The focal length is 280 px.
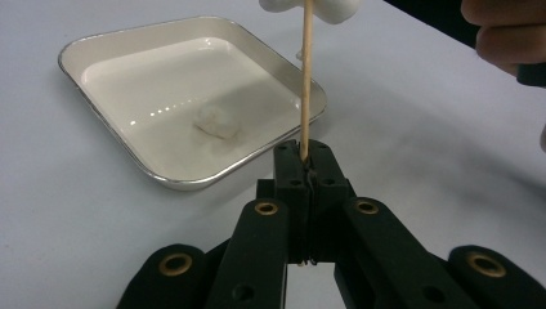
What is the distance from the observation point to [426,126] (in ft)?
0.85

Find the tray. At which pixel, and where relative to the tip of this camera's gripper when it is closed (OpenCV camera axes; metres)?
(193,184), offset (-0.052, 0.009, 0.037)

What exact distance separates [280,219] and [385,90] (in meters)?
0.25

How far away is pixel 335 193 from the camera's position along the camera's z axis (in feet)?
0.26

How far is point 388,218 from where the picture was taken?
0.07m

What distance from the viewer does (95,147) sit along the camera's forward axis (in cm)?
16.7

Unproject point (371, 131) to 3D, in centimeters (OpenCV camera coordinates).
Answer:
(8.3, -1.9, 23.6)

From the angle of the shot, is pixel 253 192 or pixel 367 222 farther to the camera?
pixel 253 192

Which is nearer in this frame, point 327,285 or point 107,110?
point 327,285

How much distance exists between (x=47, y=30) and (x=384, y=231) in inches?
11.40

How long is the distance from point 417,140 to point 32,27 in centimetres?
33.2

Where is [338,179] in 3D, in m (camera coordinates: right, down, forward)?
(0.019, 0.007, 0.081)

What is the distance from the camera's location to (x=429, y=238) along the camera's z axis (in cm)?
18.1

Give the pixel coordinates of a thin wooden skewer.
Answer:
[307, 77]

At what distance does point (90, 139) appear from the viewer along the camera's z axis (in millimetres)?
170

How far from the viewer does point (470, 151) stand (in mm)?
251

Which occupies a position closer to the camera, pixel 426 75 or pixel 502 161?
pixel 502 161

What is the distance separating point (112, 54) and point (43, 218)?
5.30 inches

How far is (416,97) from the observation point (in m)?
0.29
